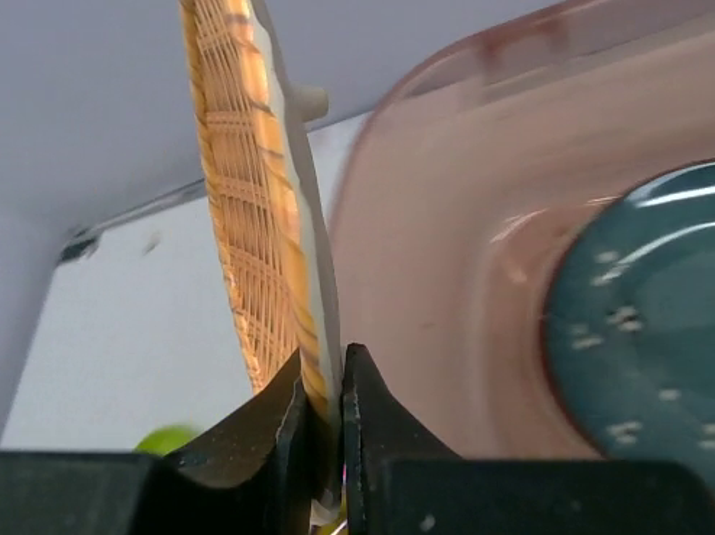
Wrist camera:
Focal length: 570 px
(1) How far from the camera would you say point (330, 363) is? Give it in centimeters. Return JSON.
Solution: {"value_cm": 11.3}
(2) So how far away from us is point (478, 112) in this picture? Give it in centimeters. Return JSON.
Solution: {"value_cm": 54.4}
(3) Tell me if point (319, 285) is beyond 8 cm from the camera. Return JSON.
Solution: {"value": true}
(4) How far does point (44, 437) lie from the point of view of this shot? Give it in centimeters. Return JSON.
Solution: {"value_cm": 76.4}
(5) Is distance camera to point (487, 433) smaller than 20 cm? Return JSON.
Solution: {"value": false}
